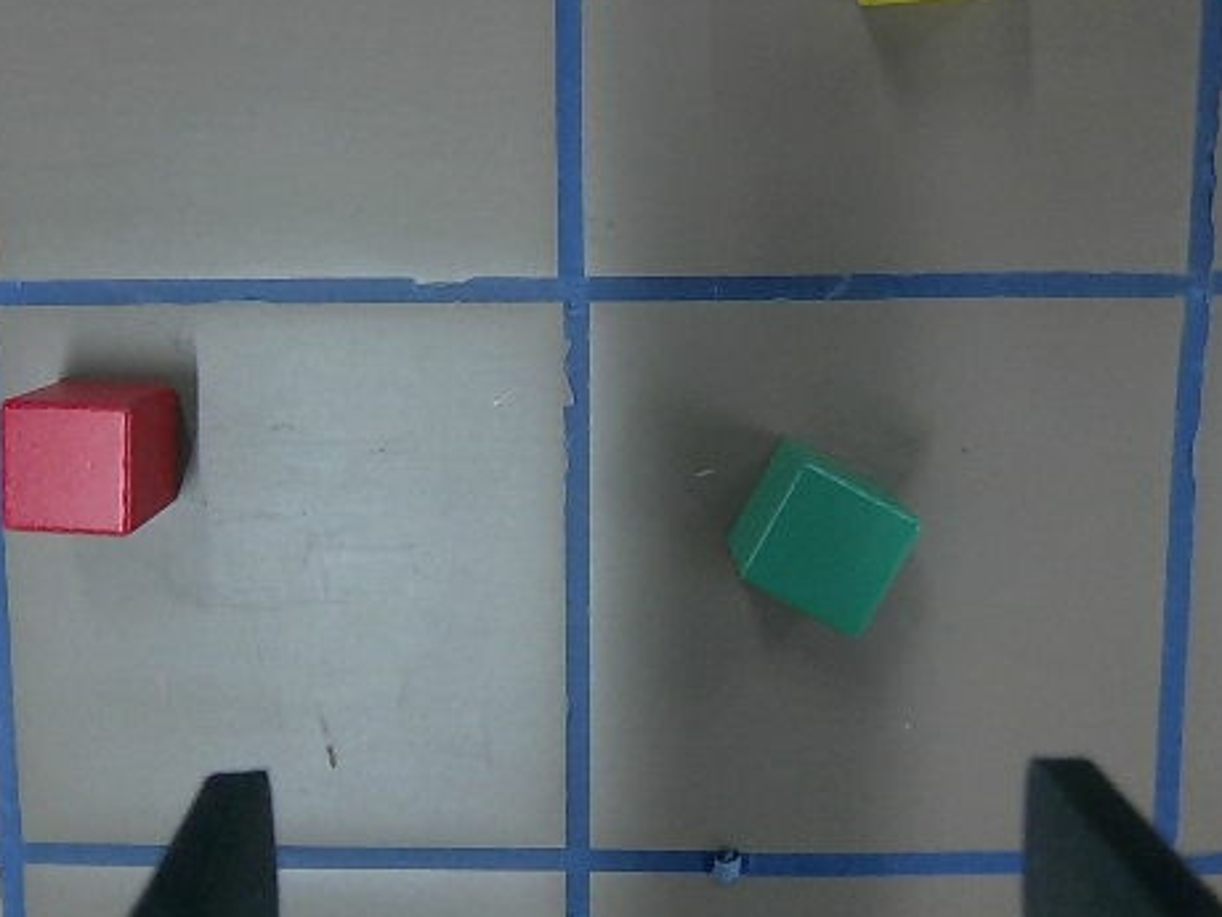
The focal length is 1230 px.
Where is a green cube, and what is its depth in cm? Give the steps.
Location: (822, 543)
Edges: (786, 601), (857, 476)
Span in the image = √((857 − 786)² + (601 − 476)²) = 144 px
Physical span ≈ 5.2 cm
Distance = focal length × physical span / span in the image = 1230 × 5.2 / 144 = 44.4 cm
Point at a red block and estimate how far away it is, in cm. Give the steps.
Location: (91, 450)
Edges: (3, 457), (179, 457)
Span in the image = 179 − 3 = 176 px
Physical span ≈ 6.4 cm
Distance = focal length × physical span / span in the image = 1230 × 6.4 / 176 = 44.7 cm
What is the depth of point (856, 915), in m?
0.514
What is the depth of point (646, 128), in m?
0.478
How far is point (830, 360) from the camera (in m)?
0.486
